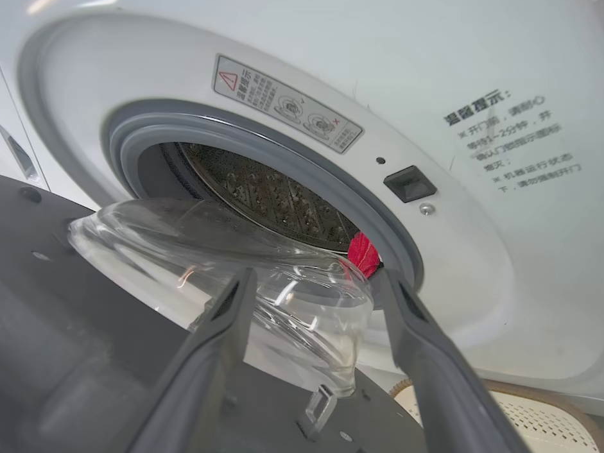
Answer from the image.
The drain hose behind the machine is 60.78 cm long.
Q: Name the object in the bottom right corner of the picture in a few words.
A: A cream-coloured basket with holes
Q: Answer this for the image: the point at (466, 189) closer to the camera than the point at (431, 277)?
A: yes
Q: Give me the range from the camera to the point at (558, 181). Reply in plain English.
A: The camera is separated from the point at (558, 181) by 11.5 cm.
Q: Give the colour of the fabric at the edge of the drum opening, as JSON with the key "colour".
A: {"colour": "red"}
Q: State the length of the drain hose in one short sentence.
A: The drain hose is 60.78 cm long.
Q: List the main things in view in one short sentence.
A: There is a front-loading washing machine with its door open, a red cloth, the gripper's fingers and part of a perforated basket.
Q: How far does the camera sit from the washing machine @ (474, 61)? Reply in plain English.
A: Measured from the camera, the washing machine @ (474, 61) is 9.3 cm away.
